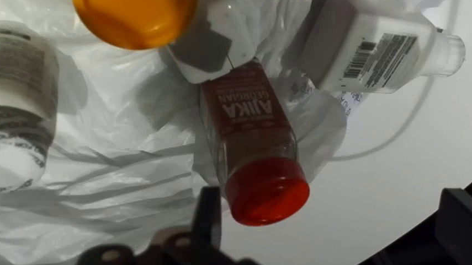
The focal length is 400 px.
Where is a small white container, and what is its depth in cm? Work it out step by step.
Pixel: (376, 46)
Edges: (375, 92), (393, 3)
Size in pixels = √((393 − 375)² + (92 − 3)²) = 91 px
Actual size ≈ 6.0 cm
Depth = focal length × actual size / size in pixels = 400 × 6.0 / 91 = 26.4 cm
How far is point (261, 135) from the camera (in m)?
0.220
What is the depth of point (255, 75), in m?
0.250
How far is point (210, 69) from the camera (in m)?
0.237
